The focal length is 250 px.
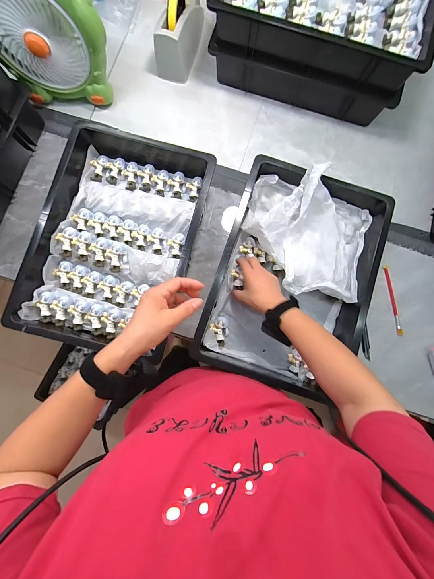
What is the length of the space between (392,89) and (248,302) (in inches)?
21.62

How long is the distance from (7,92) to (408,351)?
102.0 cm

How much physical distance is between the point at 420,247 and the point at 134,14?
0.961 metres

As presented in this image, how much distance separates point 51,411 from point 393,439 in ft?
1.197

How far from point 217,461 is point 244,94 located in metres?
0.793

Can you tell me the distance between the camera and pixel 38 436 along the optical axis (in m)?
0.272

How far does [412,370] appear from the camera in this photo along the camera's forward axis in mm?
543

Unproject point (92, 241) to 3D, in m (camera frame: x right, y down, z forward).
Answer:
(-0.265, -0.101, 0.527)

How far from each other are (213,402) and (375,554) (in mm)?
200

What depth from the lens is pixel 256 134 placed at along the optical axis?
0.636 m

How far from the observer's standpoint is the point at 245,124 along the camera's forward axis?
0.639m

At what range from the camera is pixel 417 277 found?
566 millimetres

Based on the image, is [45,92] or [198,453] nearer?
[198,453]

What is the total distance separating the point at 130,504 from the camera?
0.190 metres

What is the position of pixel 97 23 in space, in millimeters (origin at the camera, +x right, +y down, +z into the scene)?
(-237, -528, 490)

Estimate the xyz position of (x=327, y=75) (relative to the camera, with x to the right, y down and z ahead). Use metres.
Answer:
(0.233, -0.451, 0.521)

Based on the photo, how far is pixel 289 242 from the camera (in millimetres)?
557

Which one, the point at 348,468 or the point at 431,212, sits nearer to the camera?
the point at 348,468

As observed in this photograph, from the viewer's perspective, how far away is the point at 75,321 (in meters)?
0.512

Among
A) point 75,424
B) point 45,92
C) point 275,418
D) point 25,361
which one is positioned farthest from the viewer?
point 25,361

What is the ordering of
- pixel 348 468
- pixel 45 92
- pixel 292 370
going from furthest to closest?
1. pixel 45 92
2. pixel 292 370
3. pixel 348 468

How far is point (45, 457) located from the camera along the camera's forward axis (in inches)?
10.66

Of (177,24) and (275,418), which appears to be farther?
(177,24)
